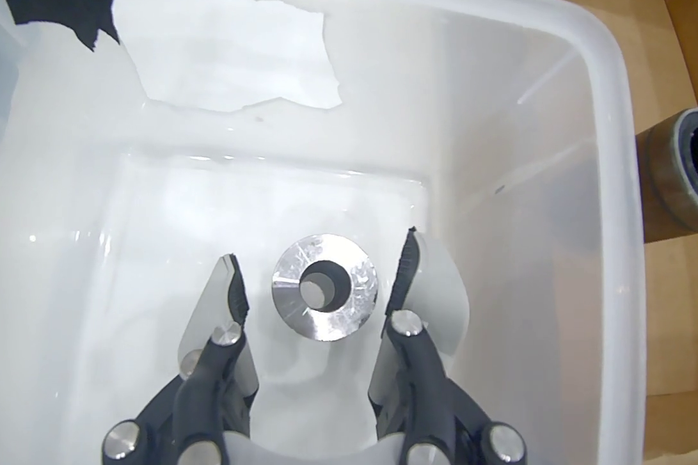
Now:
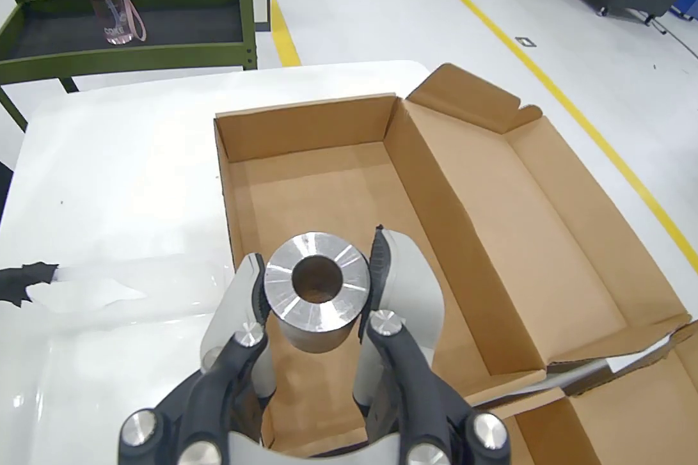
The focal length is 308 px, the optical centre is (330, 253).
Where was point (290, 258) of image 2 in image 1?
moved
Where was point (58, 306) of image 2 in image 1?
[158, 85]
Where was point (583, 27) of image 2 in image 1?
out of view
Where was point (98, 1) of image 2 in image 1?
out of view
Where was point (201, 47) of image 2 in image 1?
out of view
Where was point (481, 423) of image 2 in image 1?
on the gripper
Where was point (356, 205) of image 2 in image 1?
[627, 75]
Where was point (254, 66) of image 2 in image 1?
out of view
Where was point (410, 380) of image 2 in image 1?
on the gripper
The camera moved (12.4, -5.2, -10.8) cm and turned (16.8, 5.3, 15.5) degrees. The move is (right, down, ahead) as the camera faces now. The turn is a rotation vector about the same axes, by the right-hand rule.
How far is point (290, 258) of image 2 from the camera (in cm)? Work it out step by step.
Same point in image 1: it moved, so can't triangulate
Depth by eye: about 11.4 cm
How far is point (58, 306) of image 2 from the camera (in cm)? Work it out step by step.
Same point in image 1: (158, 85)
Lens distortion: too large to triangulate
Depth by eye: about 23.2 cm
